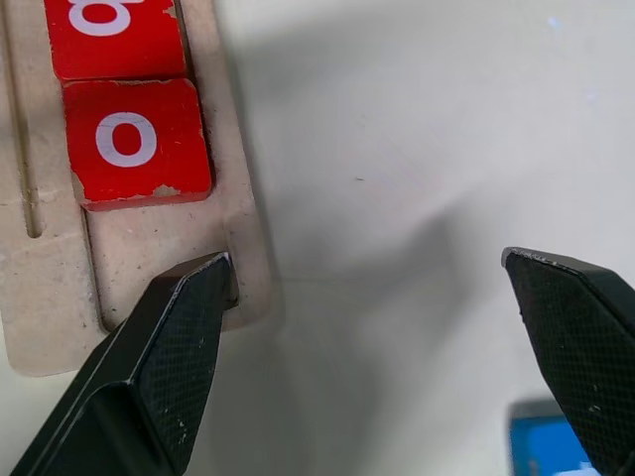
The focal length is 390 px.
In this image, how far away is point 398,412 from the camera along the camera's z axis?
129 millimetres

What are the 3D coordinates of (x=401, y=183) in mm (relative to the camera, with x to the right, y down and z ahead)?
(33, -20, 146)

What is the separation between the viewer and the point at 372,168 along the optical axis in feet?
0.471

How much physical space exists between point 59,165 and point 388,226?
10.4cm

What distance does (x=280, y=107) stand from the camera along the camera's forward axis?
0.135 m

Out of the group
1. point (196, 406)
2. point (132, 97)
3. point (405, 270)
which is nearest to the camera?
point (196, 406)

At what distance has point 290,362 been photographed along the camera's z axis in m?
0.120

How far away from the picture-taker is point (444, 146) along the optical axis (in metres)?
0.154

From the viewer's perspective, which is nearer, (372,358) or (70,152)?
(70,152)

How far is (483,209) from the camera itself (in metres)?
0.154

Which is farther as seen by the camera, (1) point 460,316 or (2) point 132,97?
(1) point 460,316

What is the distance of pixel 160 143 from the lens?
0.104 metres

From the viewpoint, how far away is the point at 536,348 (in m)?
0.091

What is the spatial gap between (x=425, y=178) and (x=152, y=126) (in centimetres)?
9.7

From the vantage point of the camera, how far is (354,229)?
0.136 metres

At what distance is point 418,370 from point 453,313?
24 mm

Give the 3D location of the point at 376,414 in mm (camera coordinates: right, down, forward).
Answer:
(21, 57, 126)

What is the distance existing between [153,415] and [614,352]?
75 millimetres

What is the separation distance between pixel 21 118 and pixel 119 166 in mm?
34

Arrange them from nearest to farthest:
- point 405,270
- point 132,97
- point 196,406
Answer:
point 196,406, point 132,97, point 405,270

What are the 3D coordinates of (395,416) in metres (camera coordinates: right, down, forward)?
(0.027, 0.059, 0.128)

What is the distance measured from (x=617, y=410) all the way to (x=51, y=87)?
0.495 feet
